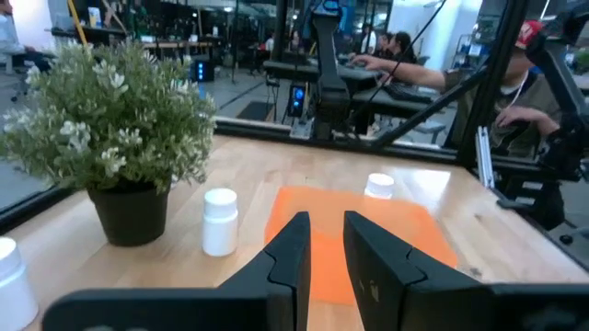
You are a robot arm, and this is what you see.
Do I correct left or right to get aligned with the potted plant at pixel x=113, y=134? Answer in a sentence. From the hand's current position, the potted plant at pixel x=113, y=134 is to the left.
what's the side-to-side gap from the fingers to the bottle at pixel x=219, y=217
Answer in a sentence. The off-center distance of the bottle at pixel x=219, y=217 from the gripper centerline is 9.3 cm to the left.
How much reach is still needed along the approach axis to get level with the bottle at pixel x=219, y=217? Answer in a sentence. The gripper's remaining advance to be level with the bottle at pixel x=219, y=217 is 18.3 cm.
What's the along-axis gap between the gripper tips and the potted plant at pixel x=113, y=134? Answer in a sentence. To be level with the potted plant at pixel x=113, y=134, the gripper must still advance 14.5 cm.
